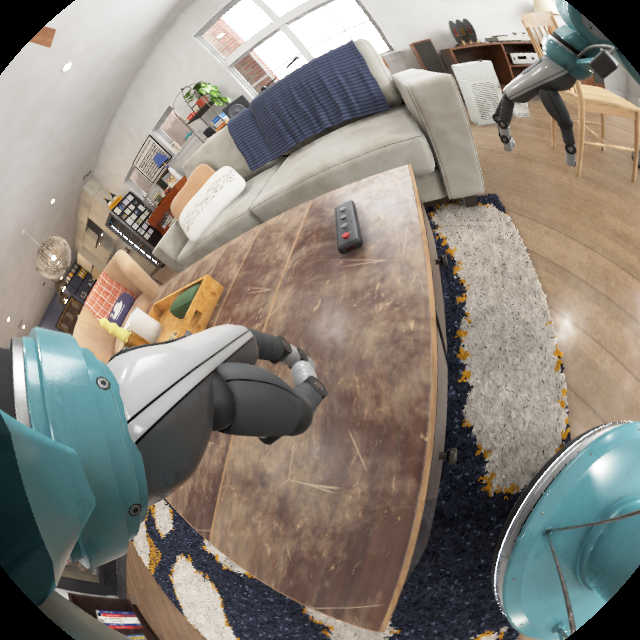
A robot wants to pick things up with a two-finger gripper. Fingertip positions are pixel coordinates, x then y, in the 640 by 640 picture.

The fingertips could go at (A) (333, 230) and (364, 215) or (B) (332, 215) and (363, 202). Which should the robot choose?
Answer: A

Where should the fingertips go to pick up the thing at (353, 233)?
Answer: [[334, 232], [364, 218]]

